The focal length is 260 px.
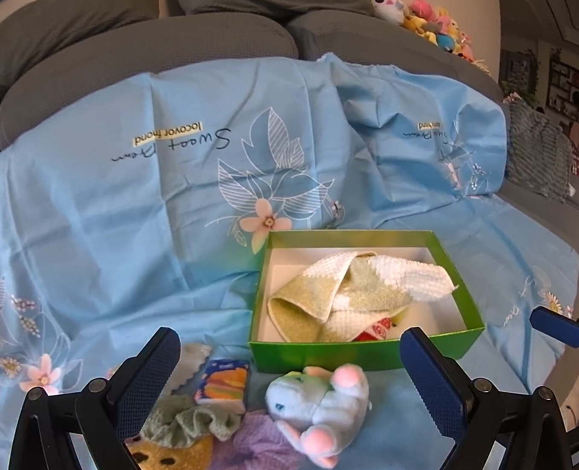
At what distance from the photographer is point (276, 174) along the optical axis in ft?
1.316

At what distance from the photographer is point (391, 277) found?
0.271 m

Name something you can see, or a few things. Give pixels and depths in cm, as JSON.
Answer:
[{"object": "small colourful packet", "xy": [223, 385], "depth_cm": 23.8}, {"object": "purple scrubby cloth", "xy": [250, 464], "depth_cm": 17.1}, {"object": "green box", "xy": [361, 351], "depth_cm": 24.8}, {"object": "tan sponge-like toy", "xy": [174, 459], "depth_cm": 15.5}, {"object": "pale blue plush toy", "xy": [319, 404], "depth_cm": 20.6}, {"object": "yellow-and-white towel", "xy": [348, 293], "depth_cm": 31.0}]

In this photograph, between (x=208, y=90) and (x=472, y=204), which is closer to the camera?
(x=208, y=90)

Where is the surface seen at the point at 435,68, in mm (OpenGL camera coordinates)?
(509, 601, -687)

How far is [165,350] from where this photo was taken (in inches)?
3.55

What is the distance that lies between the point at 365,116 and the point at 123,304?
55.8 centimetres

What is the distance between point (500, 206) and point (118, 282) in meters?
0.981

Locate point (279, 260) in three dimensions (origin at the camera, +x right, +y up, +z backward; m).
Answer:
(-0.016, -0.043, -0.436)

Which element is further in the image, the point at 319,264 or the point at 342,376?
the point at 319,264

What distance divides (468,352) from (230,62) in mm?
581

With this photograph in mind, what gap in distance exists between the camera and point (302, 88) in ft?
1.248

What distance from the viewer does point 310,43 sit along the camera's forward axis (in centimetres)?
51.6

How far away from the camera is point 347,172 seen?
17.54 inches

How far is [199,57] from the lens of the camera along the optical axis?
40.2cm

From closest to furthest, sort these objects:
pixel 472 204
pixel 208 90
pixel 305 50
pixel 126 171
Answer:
pixel 126 171, pixel 208 90, pixel 305 50, pixel 472 204

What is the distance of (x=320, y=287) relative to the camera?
0.330 metres

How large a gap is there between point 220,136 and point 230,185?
0.074m
